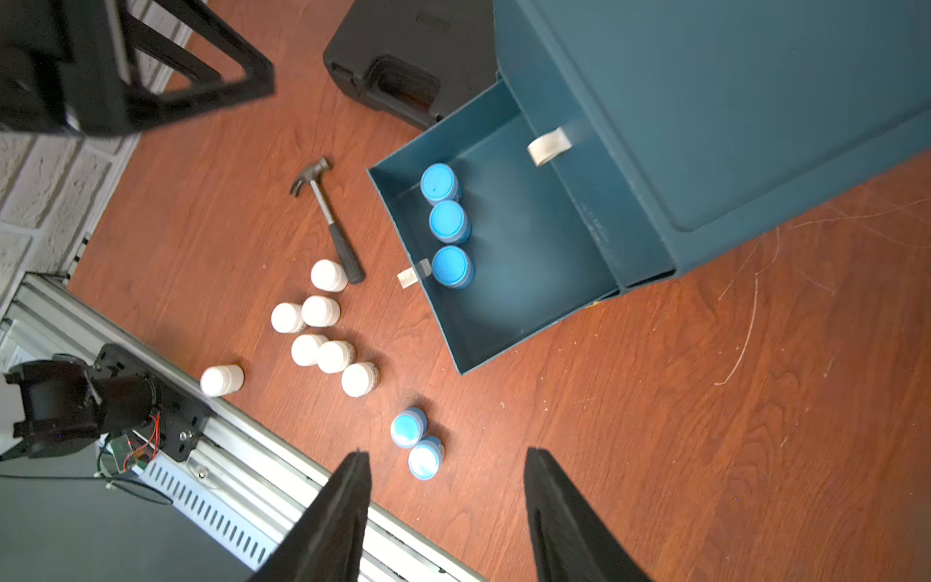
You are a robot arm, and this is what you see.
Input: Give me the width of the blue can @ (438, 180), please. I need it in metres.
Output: 0.034 metres.
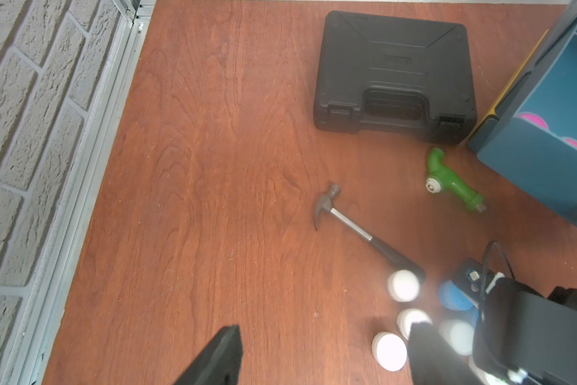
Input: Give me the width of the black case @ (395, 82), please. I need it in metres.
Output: 0.229 metres.
